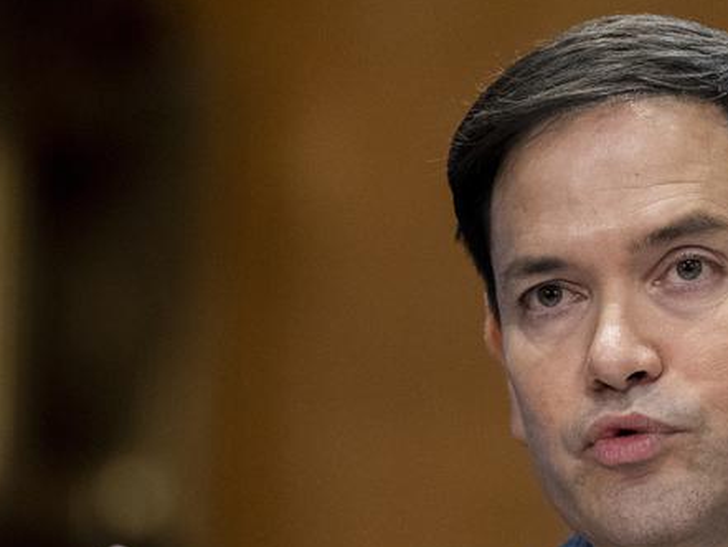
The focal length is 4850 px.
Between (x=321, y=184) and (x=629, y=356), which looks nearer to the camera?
(x=629, y=356)

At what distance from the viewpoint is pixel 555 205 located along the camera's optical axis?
202 inches

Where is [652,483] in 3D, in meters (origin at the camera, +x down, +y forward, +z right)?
(0.21, 4.95, 0.30)

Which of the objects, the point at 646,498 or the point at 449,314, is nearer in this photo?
the point at 646,498

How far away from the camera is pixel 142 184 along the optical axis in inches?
358

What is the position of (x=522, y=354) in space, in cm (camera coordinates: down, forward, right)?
(9, 518, 17)

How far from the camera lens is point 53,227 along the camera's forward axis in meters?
9.05

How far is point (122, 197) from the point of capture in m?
9.09

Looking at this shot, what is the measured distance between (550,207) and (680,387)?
29cm

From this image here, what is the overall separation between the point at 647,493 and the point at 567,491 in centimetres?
14

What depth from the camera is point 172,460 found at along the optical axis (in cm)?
901

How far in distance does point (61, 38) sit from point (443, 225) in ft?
2.59

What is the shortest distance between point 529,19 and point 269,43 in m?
0.50

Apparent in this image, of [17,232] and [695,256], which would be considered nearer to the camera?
[695,256]

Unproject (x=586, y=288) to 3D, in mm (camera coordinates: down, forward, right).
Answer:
(16, 5111, 235)

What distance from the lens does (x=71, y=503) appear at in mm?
8845

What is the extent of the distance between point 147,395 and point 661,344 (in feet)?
13.6

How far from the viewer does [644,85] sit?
516 cm

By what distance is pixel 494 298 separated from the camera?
5.54m

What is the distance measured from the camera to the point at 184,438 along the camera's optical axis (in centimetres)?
905

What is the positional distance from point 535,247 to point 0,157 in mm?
3955
